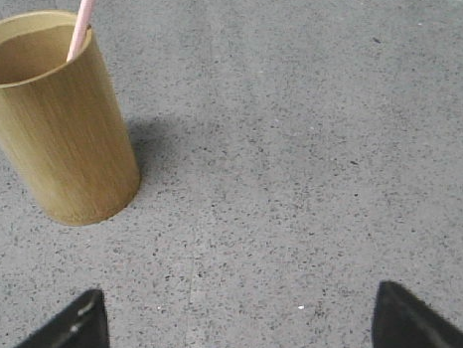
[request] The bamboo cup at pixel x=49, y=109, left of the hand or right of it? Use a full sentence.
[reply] For alignment with the bamboo cup at pixel x=49, y=109, the direction of travel is left.
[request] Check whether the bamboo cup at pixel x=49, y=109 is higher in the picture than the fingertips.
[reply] Yes.
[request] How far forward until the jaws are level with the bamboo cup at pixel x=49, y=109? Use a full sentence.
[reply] Counting only the direction the gripper points, the bamboo cup at pixel x=49, y=109 is ahead of the jaw tips by 17.9 centimetres.
